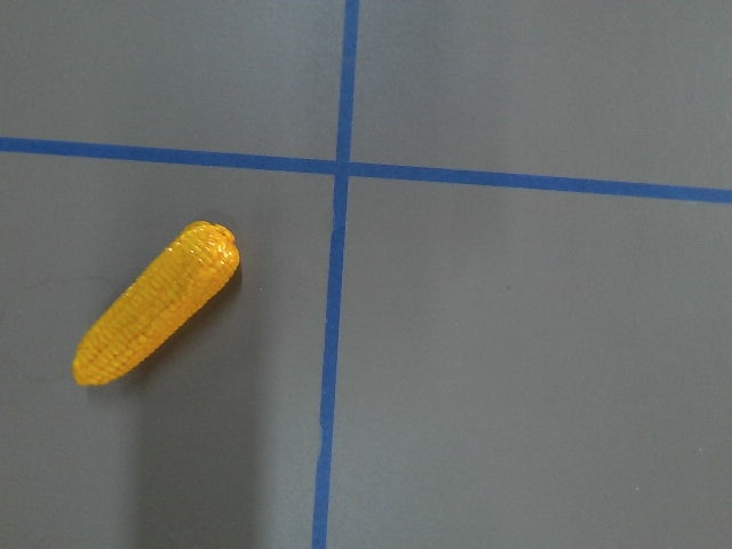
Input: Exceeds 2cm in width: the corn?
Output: Yep.
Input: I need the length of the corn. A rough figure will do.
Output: It's about 14cm long.
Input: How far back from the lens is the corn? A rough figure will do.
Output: Maybe 33cm.
